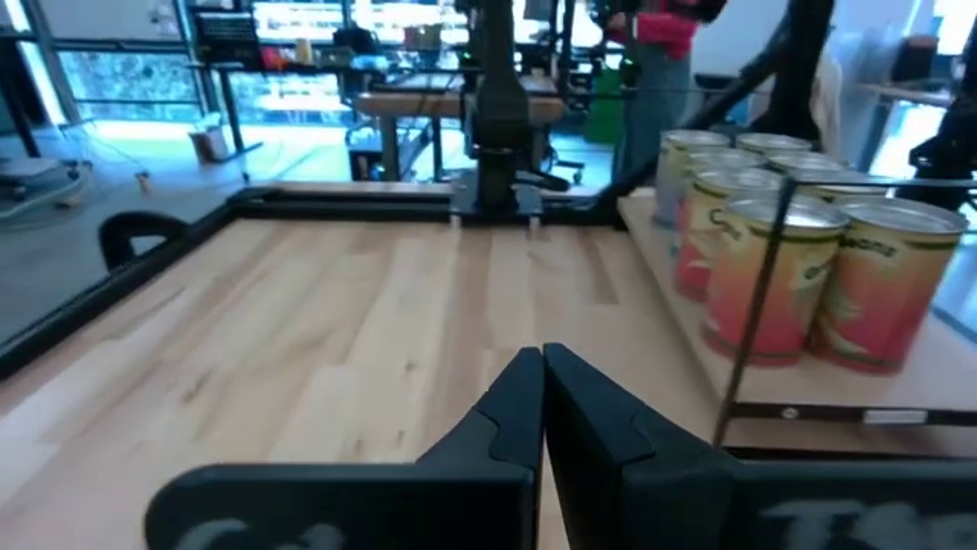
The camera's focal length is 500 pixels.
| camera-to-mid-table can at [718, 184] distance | 362 mm |
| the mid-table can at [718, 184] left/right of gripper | right |
